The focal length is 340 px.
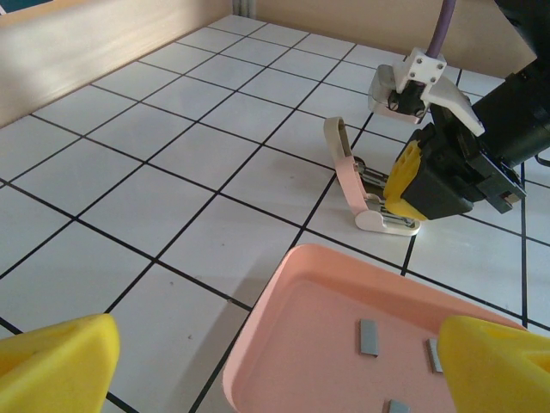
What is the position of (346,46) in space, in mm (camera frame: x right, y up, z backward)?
(143, 315, -660)

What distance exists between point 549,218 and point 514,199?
0.167 m

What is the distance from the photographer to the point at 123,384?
23.1 cm

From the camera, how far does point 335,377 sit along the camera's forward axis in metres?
0.238

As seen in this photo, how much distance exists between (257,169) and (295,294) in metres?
0.165

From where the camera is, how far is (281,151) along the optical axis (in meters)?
0.419

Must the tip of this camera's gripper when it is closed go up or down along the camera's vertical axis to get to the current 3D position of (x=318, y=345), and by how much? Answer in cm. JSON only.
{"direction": "down", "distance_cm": 6.8}

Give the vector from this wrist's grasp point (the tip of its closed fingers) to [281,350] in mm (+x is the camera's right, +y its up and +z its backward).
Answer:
(5, -71, -156)

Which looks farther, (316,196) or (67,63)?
(67,63)

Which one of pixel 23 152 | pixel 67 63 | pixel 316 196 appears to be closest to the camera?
pixel 316 196

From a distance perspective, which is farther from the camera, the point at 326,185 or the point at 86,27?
the point at 86,27

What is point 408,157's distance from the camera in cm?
29.6

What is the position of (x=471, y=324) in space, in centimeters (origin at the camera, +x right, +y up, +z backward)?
(4.9, -2.9, -8.3)

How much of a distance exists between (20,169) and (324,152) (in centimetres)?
34.9

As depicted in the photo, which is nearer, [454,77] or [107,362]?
[107,362]

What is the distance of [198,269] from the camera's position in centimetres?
29.7

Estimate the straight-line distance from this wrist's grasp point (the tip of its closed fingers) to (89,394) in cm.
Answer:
4.9

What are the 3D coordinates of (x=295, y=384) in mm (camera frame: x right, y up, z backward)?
(15, -122, -234)

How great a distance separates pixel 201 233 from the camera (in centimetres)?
32.5

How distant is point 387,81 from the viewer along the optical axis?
24.3 centimetres

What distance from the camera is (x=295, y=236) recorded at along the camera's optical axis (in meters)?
0.328

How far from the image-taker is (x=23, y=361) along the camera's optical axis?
0.218ft

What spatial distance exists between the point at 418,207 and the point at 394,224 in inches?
1.69

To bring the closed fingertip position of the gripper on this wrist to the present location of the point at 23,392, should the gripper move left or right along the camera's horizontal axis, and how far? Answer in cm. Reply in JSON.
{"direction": "left", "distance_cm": 4.6}

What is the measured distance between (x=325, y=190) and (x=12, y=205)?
32.2 centimetres

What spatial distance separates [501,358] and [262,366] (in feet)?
0.650

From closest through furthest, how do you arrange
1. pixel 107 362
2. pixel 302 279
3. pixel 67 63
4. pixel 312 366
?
pixel 107 362, pixel 312 366, pixel 302 279, pixel 67 63
